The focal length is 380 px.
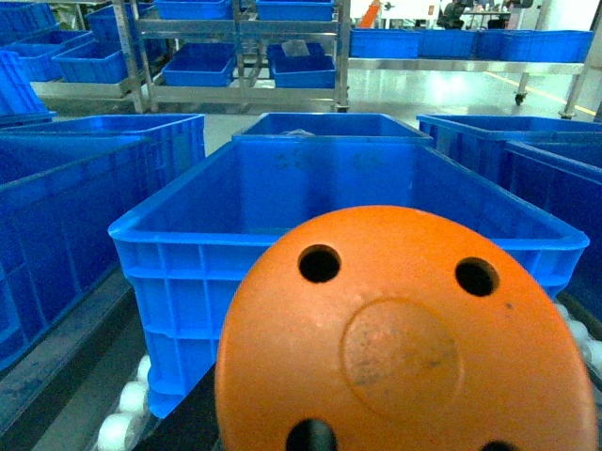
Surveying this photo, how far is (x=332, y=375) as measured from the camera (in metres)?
0.064

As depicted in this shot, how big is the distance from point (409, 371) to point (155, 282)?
0.228 meters

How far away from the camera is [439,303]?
0.225 ft

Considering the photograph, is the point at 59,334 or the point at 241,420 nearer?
the point at 241,420

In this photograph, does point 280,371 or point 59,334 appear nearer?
point 280,371

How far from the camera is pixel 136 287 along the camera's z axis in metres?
0.262

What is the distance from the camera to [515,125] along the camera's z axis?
1055mm

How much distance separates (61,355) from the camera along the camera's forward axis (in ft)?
1.128

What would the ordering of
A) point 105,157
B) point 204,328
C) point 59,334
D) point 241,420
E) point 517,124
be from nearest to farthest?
point 241,420
point 204,328
point 59,334
point 105,157
point 517,124

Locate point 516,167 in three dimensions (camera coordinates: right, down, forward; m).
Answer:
(0.341, -0.109, 0.614)

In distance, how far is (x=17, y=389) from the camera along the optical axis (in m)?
0.306

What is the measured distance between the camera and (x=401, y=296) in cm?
6.9

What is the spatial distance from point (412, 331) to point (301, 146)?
1.905 ft

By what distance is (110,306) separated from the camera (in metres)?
0.415

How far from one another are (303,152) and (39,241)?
38.8cm

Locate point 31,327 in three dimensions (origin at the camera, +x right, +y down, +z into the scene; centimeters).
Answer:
(-28.0, 9.5, 38.1)

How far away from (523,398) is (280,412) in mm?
40

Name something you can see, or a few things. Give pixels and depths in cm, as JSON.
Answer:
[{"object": "orange cap", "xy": [404, 339], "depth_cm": 6.5}]
